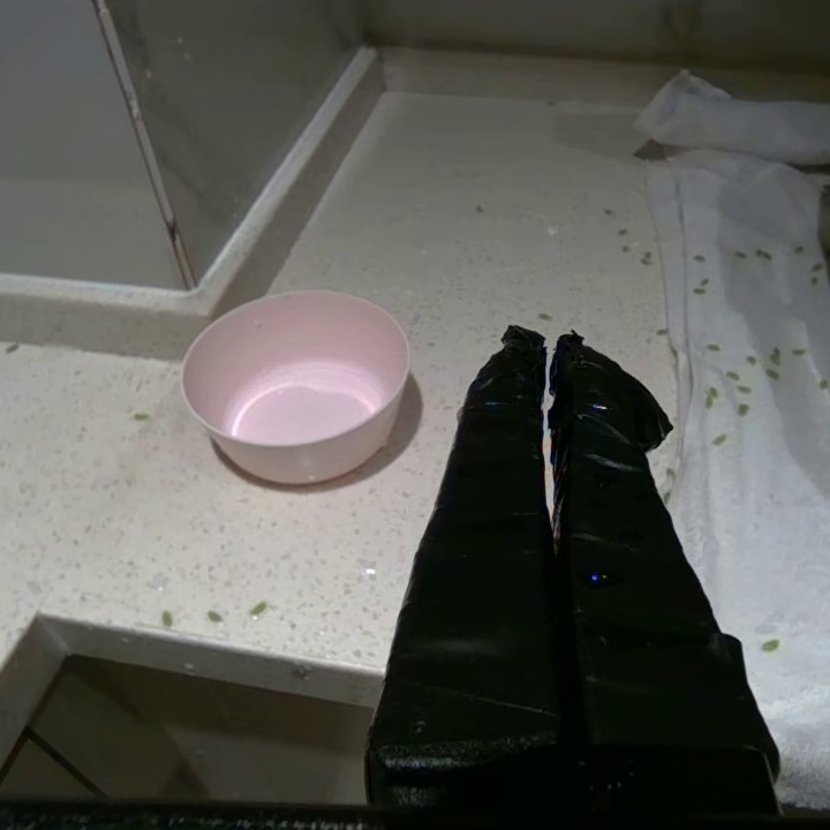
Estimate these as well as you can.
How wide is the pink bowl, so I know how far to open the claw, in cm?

11.5

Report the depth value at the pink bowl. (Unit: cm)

44.5

